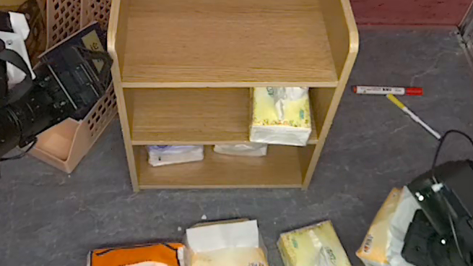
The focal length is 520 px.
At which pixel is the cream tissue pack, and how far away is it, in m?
(228, 256), 0.838 m
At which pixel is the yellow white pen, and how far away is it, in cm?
(393, 100), 110.0 cm
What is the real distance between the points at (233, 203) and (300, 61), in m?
0.338
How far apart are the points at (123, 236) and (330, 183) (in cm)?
39.5
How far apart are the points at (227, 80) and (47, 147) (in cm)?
46.6
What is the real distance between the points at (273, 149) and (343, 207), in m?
0.162
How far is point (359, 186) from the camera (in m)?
0.984
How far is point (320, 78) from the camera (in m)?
0.728
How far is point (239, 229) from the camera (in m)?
0.842
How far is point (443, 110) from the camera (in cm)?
110.7
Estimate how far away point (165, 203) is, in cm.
95.6
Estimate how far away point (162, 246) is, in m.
0.830
